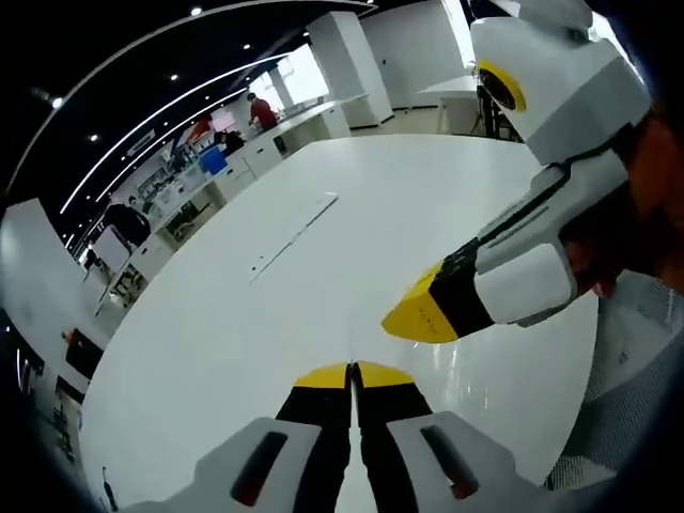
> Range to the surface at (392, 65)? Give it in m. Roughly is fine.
3.2
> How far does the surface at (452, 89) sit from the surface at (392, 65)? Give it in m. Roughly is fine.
2.8
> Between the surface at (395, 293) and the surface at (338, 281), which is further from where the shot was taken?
surface at (338, 281)
